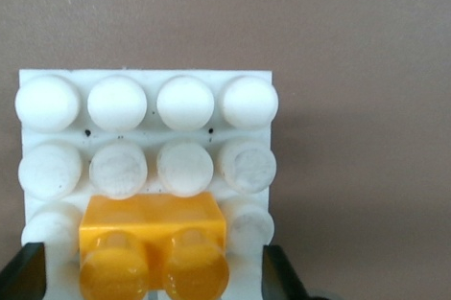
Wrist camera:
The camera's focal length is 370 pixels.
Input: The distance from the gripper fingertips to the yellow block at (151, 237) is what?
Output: Approx. 11 mm.
